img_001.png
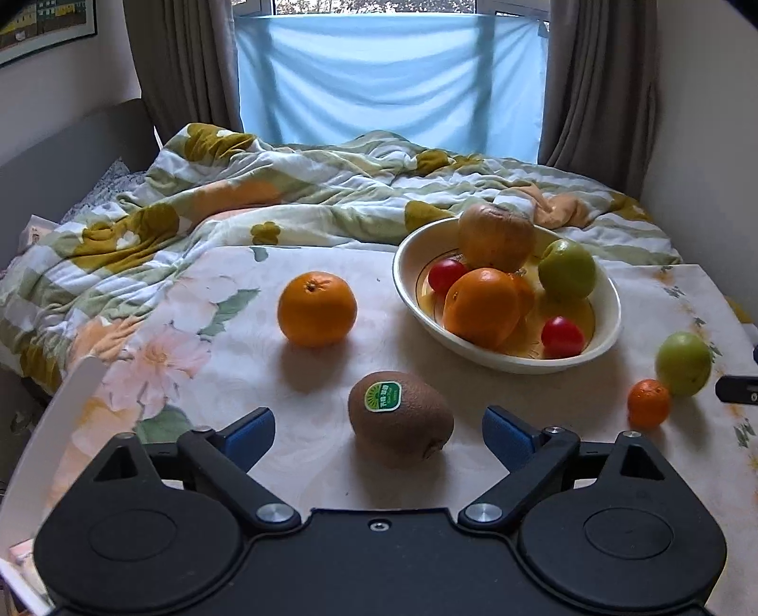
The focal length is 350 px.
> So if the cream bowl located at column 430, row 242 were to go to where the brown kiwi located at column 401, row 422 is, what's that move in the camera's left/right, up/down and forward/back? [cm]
3.7 to the left / 13.0 down / 15.1 back
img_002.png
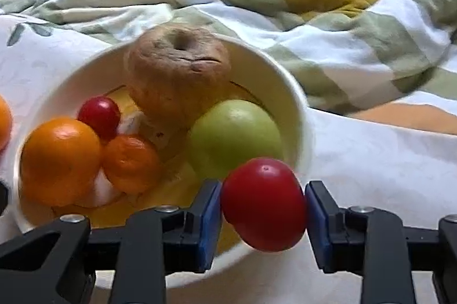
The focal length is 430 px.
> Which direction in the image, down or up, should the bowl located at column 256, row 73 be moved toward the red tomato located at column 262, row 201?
down
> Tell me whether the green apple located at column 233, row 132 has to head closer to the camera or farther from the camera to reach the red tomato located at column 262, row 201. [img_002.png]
closer
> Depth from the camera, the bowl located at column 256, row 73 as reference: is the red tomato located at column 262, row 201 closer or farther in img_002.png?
closer
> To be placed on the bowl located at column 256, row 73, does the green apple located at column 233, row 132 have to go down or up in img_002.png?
up
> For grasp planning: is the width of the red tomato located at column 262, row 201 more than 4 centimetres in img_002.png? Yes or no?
no
